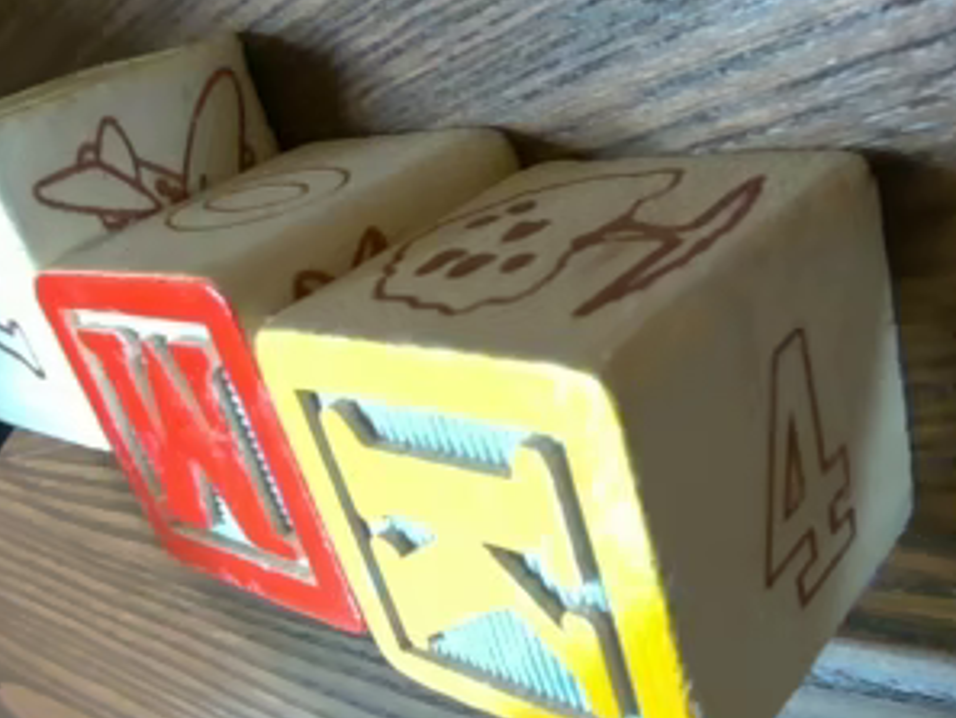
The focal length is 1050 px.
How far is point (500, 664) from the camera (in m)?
0.07
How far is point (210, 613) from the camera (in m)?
0.19
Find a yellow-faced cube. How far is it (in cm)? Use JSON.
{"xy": [587, 394], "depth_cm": 4.9}
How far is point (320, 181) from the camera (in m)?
0.08
